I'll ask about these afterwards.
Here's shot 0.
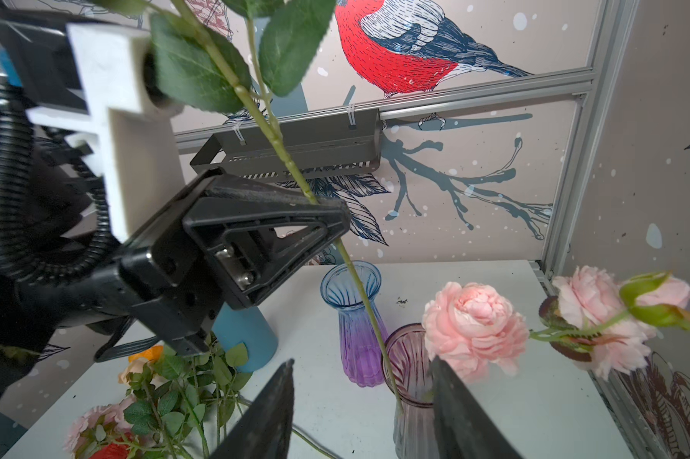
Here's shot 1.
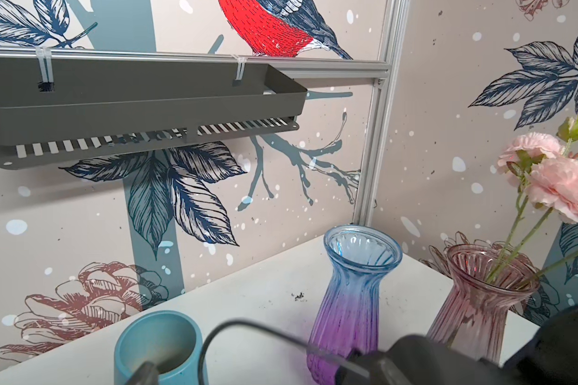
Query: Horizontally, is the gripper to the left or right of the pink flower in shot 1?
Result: Left
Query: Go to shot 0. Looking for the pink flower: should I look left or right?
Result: Right
